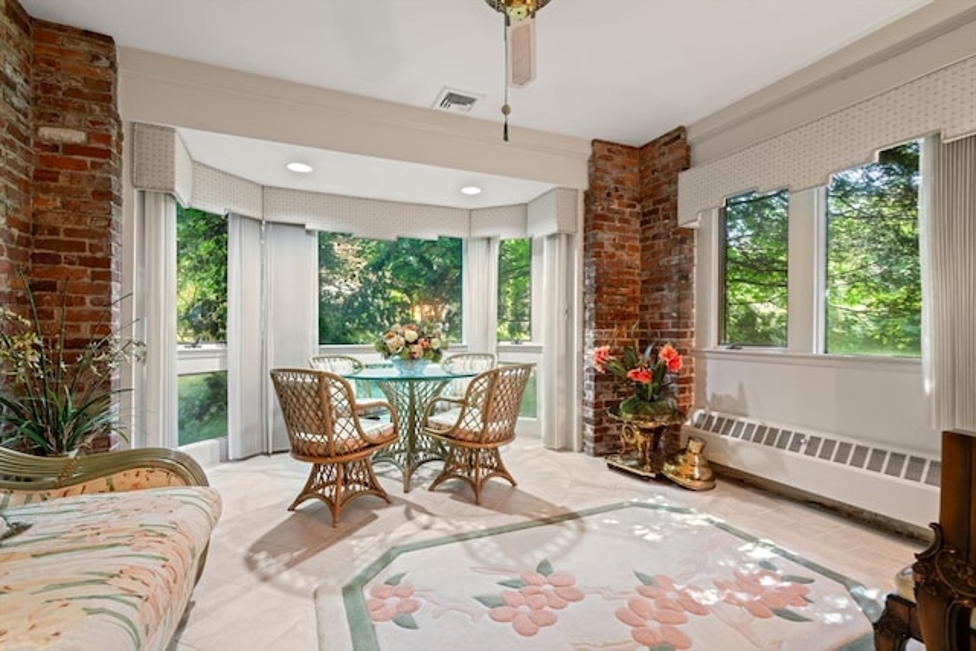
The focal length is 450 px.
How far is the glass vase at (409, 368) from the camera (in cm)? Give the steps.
Endpoints: (389, 359), (428, 363)
Physical size ≈ 29.4 cm
Apparent size = sqrt((428 - 389)^2 + (363 - 359)^2) = 39 px
Distance = focal length * physical size / apparent size = 450 * 29.4 / 39 = 339.2 cm
